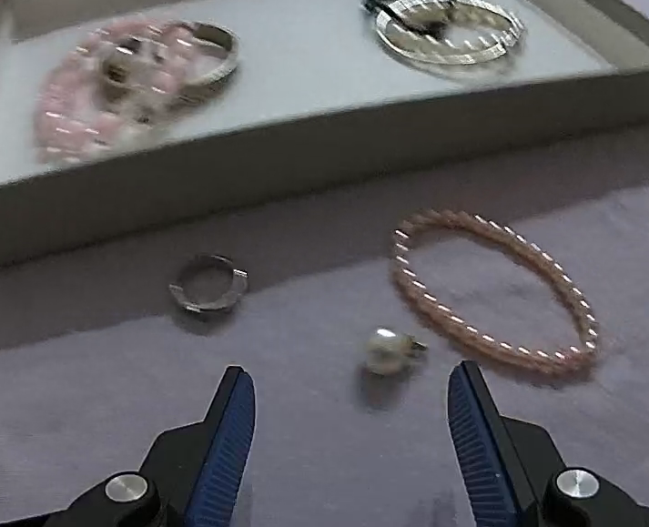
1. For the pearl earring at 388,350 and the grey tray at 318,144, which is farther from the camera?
The grey tray, it's more distant.
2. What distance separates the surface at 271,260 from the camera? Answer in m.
Its depth is about 0.17 m.
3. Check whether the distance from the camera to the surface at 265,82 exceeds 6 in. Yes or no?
Yes
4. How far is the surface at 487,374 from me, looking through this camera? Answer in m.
I'd say 0.15 m.
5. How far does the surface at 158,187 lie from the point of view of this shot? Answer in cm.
The camera is 16 cm from the surface at 158,187.
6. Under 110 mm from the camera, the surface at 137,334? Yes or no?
No
